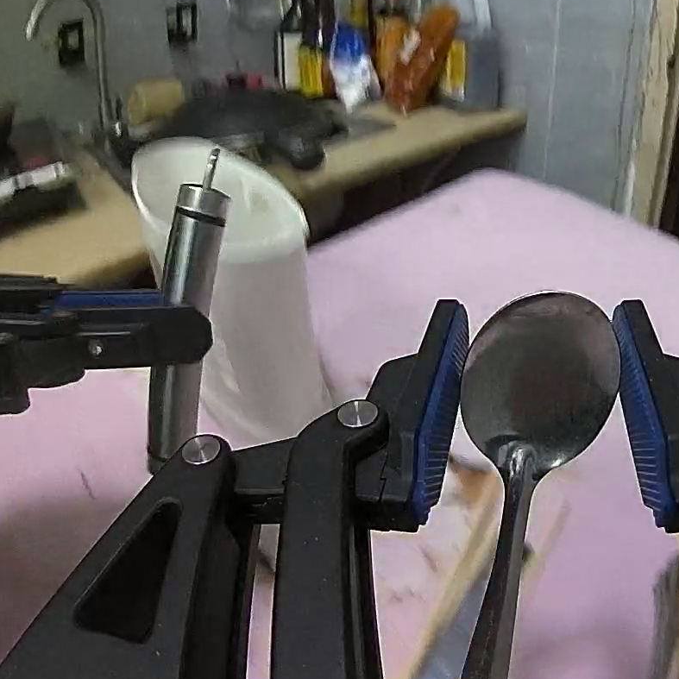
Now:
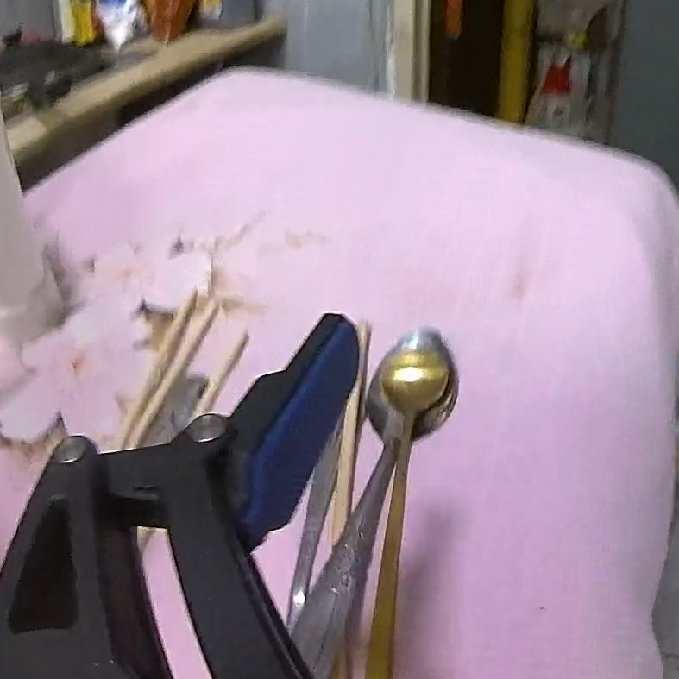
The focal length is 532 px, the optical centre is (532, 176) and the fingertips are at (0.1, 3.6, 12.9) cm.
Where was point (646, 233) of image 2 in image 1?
out of view
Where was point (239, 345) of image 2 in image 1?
[561, 514]
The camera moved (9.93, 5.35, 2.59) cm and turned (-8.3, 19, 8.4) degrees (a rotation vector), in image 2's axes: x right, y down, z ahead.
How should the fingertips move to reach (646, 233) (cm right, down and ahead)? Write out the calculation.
In image 1: out of view, so can't triangulate
Estimated depth ≈ 34.3 cm
Right of the camera ≈ 7.5 cm
Down from the camera ≈ 3.8 cm
Offset = (right, down, depth) - fingertips = (7.5, 3.8, 34.3) - (0.1, 3.6, 12.9) = (7.4, 0.2, 21.4) cm
If I closed now, would that point be between the fingertips? no
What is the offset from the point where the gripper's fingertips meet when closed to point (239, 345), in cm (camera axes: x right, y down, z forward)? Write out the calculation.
In image 1: (561, 514)
Lens distortion: too large to triangulate
Estimated depth ≈ 21.9 cm
Right of the camera ≈ -14.1 cm
Down from the camera ≈ 8.2 cm
Offset = (right, down, depth) - fingertips = (-14.1, 8.2, 21.9) - (0.1, 3.6, 12.9) = (-14.2, 4.6, 9.0) cm
If I closed now, would that point be between the fingertips? no
